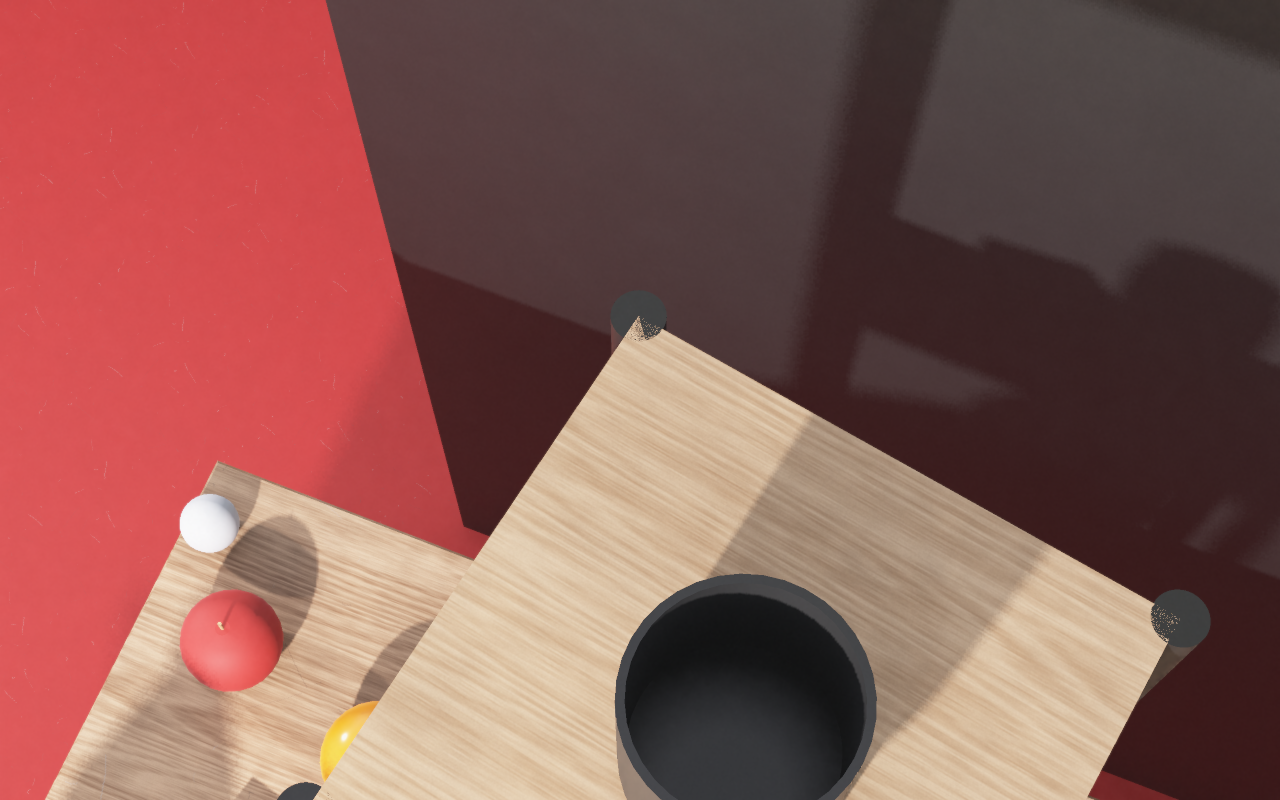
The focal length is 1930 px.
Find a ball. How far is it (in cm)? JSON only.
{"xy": [209, 523], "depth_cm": 129.7}
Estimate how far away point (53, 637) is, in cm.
224.6
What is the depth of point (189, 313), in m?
2.401
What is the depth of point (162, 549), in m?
2.286
